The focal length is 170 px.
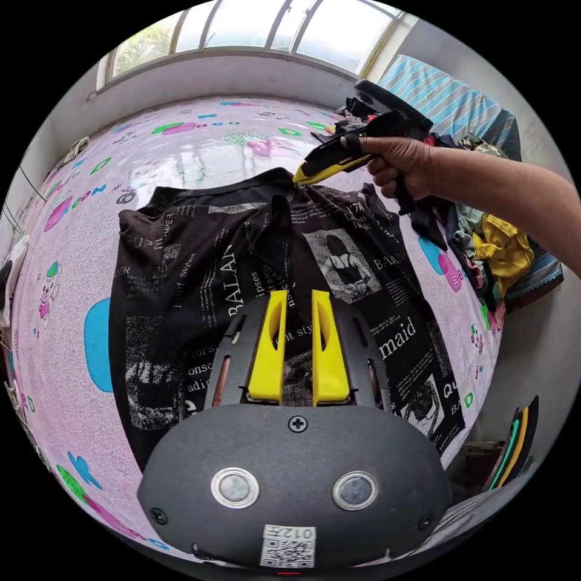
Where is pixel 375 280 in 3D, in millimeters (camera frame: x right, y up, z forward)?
(118, 22, 225)

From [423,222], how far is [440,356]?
30.6cm

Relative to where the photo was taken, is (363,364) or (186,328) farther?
(186,328)

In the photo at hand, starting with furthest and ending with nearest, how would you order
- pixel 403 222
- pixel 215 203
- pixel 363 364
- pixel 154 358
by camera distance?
pixel 403 222 → pixel 215 203 → pixel 154 358 → pixel 363 364

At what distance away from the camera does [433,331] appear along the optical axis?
0.220 metres

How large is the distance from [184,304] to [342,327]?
0.144m

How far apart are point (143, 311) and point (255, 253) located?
13.2cm

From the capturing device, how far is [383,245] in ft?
0.810

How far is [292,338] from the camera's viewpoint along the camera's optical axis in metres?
0.167

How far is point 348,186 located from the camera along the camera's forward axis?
0.318 m

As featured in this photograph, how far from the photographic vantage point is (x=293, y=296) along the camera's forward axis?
18.5 centimetres

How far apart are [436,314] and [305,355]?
263 millimetres

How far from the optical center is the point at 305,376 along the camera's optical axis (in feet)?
0.512

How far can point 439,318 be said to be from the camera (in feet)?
0.804

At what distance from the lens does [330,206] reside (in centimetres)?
24.4

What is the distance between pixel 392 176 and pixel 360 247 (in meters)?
0.115

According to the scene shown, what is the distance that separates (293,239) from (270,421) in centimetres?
20.2

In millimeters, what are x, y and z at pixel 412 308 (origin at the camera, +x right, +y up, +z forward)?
(187, -19, 227)

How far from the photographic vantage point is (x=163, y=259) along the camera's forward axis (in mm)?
154

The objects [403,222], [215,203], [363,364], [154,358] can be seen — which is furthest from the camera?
[403,222]

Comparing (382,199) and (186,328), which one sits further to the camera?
(382,199)

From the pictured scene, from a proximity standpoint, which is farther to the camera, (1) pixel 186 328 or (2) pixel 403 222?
(2) pixel 403 222

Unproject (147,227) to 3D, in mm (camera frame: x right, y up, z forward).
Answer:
(-182, 86, 157)
